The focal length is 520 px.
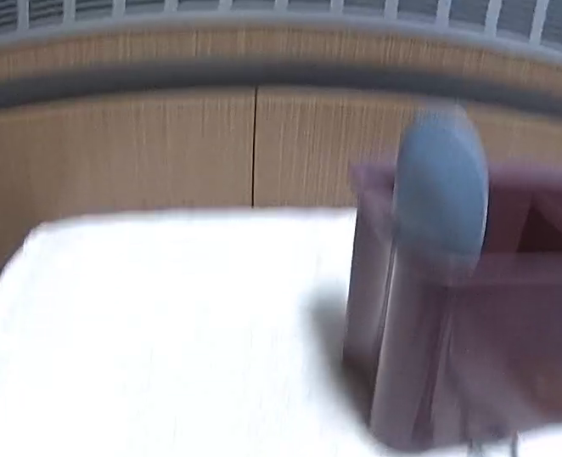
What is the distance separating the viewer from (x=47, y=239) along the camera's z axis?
0.371m

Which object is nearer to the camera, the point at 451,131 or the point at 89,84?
the point at 451,131

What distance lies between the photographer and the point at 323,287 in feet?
1.060

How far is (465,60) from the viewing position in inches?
14.21

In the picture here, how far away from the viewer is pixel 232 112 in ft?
1.255

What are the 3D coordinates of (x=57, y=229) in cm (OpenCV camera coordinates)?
(-17.5, -0.7, 38.6)

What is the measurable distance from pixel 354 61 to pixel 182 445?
0.917ft

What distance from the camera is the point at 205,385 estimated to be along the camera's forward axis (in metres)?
0.247

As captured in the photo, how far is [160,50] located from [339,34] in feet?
0.409

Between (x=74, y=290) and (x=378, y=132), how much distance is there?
242 mm

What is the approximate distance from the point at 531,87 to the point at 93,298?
1.143 feet

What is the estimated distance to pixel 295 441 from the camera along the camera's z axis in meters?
0.218

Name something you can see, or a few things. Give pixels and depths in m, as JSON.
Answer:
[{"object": "white cloth", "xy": [135, 397], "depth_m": 0.239}, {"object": "maroon utensil holder", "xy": [542, 312], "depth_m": 0.171}, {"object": "blue spoon", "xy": [445, 193], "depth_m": 0.145}]

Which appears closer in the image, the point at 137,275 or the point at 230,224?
the point at 137,275

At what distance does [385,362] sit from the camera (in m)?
0.188

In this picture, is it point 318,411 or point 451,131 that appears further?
point 318,411

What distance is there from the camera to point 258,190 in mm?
412

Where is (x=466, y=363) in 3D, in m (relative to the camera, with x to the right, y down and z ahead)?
(0.068, 0.048, 0.178)
